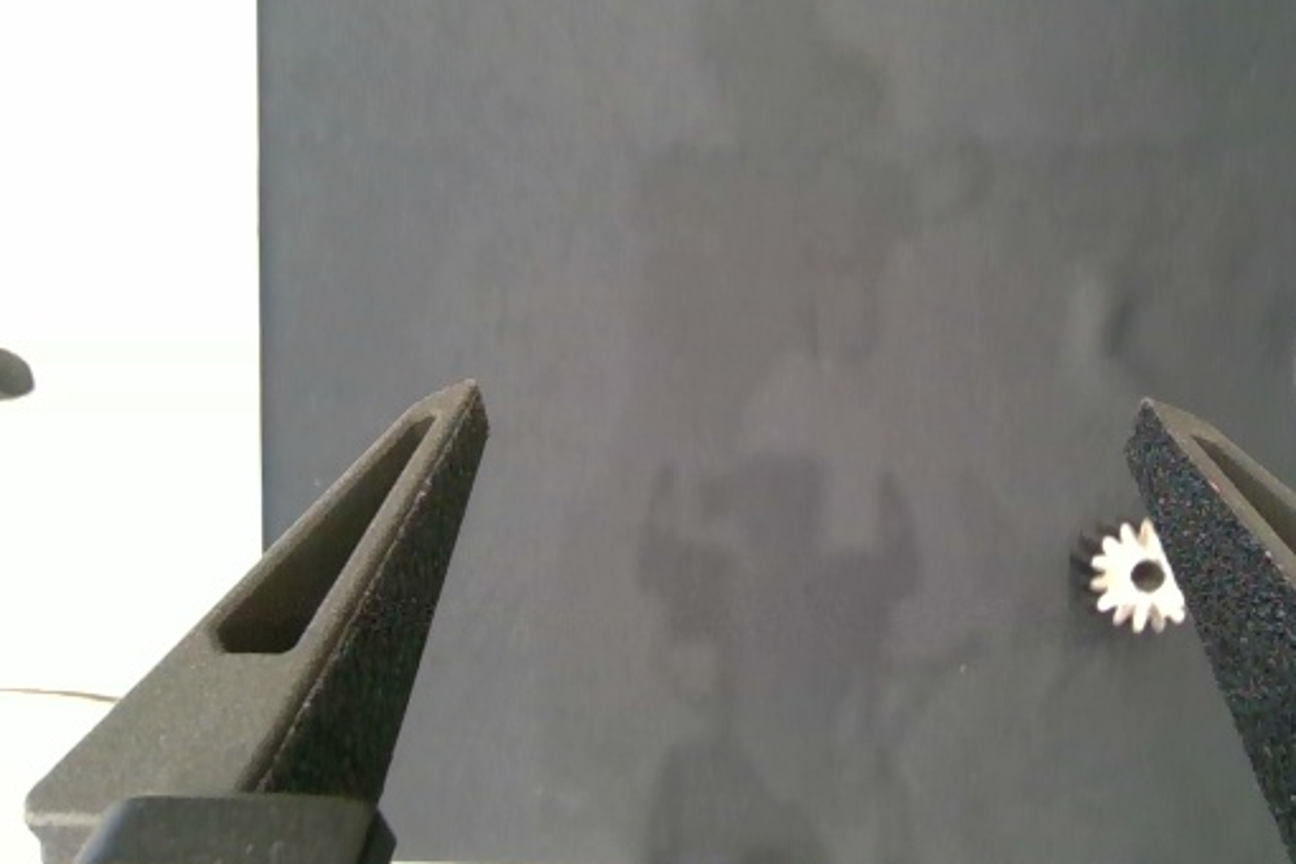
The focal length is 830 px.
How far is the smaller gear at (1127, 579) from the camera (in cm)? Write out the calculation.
Physical size ≈ 4.6 cm
Edge pixels: (1106, 529), (1146, 622)
Size in the image = √((1146 - 1106)² + (622 - 529)²) = 101 px
Distance from the camera = focal length × physical size / size in the image = 830 × 4.6 / 101 = 37.8 cm
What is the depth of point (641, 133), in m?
0.413
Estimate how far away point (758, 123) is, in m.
0.411
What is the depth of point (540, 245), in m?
0.416
